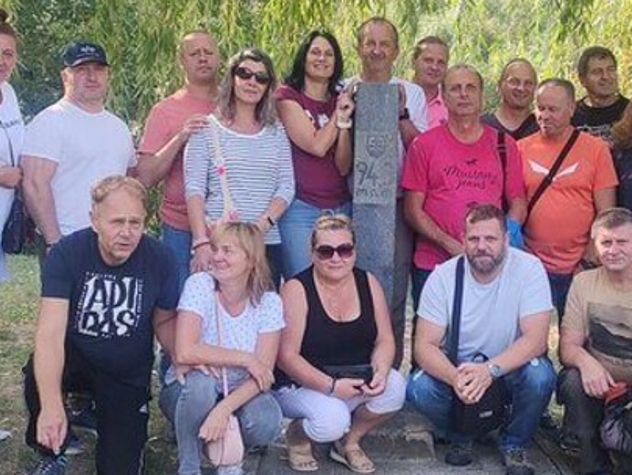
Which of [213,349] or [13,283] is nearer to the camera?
[213,349]

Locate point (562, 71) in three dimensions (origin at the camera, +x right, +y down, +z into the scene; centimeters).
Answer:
(163, -110, 738)

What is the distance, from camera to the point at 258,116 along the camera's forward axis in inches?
195

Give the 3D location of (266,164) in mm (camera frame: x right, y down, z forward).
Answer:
(-213, -313, 4919)

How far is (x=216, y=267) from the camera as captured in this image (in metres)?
4.49

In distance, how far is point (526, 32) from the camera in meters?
6.97

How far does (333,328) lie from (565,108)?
1500 millimetres

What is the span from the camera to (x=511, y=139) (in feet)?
17.1

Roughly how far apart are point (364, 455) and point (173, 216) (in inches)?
54.2

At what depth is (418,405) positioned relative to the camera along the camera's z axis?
189 inches

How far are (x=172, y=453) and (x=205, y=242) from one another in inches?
39.3

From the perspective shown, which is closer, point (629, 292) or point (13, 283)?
point (629, 292)

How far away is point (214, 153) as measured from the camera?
489 cm

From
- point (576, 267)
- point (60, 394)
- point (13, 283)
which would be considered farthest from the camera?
point (13, 283)

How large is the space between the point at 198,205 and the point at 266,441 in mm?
1050

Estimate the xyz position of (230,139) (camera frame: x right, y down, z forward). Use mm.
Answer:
(-364, -418, 4898)

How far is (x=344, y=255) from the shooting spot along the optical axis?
4.56m

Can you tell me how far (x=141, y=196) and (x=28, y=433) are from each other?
3.54 feet

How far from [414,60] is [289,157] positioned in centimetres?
124

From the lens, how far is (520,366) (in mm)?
4674

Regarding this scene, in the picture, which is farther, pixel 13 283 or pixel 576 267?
pixel 13 283

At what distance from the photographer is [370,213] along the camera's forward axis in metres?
5.20

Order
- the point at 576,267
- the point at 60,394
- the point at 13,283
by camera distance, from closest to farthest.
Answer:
the point at 60,394, the point at 576,267, the point at 13,283
